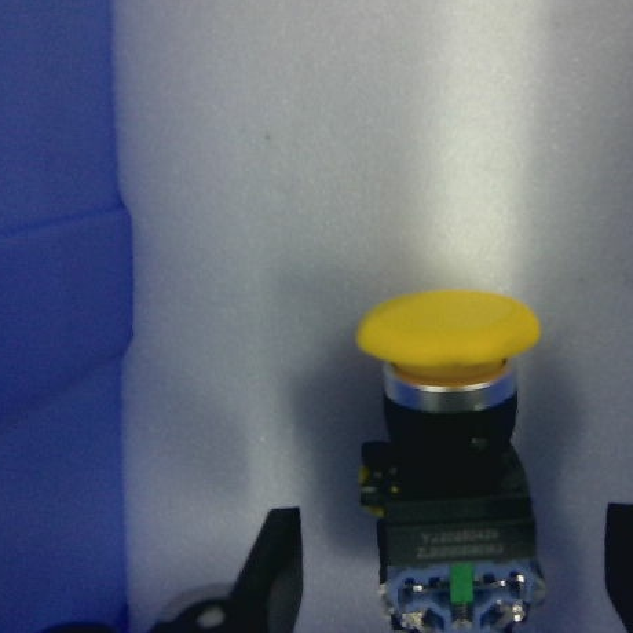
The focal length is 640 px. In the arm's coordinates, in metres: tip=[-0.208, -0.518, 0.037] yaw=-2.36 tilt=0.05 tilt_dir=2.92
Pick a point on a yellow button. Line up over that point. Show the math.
Yellow button: at (452, 336)
Where the gripper would land: (451, 533)
Error right in the picture: about -0.002 m
Error up in the picture: about 0.054 m
Picture right, in the arm's axes = (cos(yaw), sin(yaw)) = (cos(-2.36), sin(-2.36)) = (-0.710, -0.704)
Picture up, in the arm's axes = (-sin(yaw), cos(yaw)) = (0.704, -0.710)
Move = error right * picture right + error up * picture up = -0.002 * (-0.710, -0.704) + 0.054 * (0.704, -0.710) = (0.039, -0.037) m
Target = tip + move = (-0.208, -0.518) + (0.039, -0.037) = (-0.169, -0.555) m
Distance to move = sqrt(0.039^2 + (-0.037)^2) = 0.054 m
Lined up before the move (within 0.02 m)? 0.054 >= 0.02, so no
